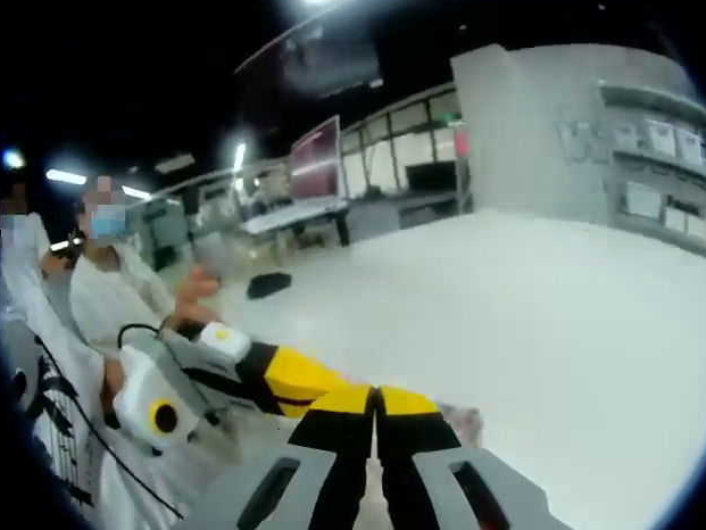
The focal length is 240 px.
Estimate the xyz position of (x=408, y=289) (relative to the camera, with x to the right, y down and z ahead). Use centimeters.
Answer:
(9.2, 4.0, 39.0)

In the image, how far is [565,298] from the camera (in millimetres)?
254

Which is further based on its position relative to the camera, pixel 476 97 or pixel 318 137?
pixel 476 97

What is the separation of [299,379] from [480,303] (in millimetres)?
283

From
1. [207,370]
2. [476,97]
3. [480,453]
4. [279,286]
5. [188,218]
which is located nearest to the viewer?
[480,453]

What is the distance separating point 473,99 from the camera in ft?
7.54

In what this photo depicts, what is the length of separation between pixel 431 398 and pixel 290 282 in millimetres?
386

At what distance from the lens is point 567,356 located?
160 mm

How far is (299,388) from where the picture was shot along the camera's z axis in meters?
0.11

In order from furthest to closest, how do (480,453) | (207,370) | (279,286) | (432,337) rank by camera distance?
(279,286), (432,337), (207,370), (480,453)

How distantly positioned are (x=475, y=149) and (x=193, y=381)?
3368 millimetres

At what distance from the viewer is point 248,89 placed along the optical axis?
25.39 inches

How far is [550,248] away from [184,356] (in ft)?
2.30

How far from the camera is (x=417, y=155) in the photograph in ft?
12.61

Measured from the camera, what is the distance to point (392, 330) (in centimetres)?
28.6

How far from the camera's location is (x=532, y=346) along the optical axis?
19.4 cm

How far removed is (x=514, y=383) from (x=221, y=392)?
0.773 ft

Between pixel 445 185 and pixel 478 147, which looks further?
pixel 445 185

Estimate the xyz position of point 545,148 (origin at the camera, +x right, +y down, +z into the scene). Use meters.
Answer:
(2.224, -1.426, 1.915)

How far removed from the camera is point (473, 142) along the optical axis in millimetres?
2554

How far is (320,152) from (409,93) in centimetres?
398.8

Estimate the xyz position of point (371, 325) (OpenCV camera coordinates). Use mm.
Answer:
(23, 79, 305)

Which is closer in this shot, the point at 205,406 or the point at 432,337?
the point at 205,406
